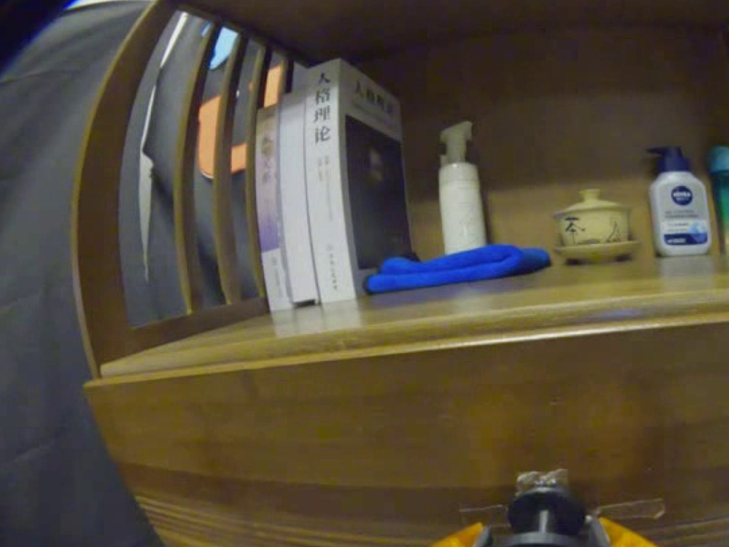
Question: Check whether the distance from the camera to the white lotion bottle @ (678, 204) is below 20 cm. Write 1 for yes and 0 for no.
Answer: 0

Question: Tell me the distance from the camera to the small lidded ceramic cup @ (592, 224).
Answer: 36.1 cm

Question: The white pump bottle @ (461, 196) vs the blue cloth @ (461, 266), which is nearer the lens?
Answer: the blue cloth

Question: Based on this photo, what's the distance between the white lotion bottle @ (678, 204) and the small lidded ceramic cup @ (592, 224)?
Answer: 10.5 cm

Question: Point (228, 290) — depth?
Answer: 38.5 cm

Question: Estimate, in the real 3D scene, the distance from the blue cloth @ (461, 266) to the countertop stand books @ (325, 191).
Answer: 14.5 cm

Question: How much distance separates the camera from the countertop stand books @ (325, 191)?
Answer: 38.4 cm

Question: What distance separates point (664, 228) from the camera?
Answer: 36.0 cm

